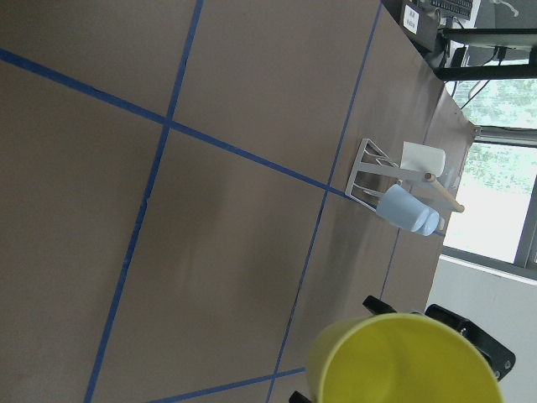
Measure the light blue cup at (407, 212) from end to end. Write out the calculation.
Real size ≈ 10.1 cm
Edge pixels: (383, 196), (424, 224)
Size in the image = √((424 − 383)² + (224 − 196)²) = 50 px
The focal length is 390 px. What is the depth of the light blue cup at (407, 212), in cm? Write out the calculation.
Distance from the camera = focal length × real size / size in the image = 390 × 10.1 / 50 = 78.8 cm
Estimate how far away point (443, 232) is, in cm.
138.2
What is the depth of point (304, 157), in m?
0.724
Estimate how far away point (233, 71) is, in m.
0.566
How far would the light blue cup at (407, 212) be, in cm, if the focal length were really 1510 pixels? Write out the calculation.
Distance from the camera = focal length × real size / size in the image = 1510 × 10.1 / 50 = 305.0 cm
